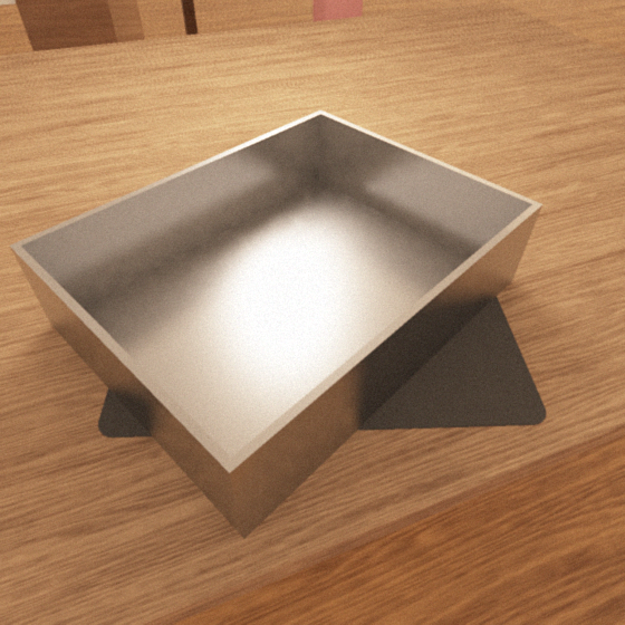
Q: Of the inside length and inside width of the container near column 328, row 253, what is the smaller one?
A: 27 cm
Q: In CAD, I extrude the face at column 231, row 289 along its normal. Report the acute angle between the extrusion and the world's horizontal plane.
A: 90°
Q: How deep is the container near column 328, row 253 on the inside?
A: 9 cm
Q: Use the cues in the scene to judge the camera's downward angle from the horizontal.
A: 45°
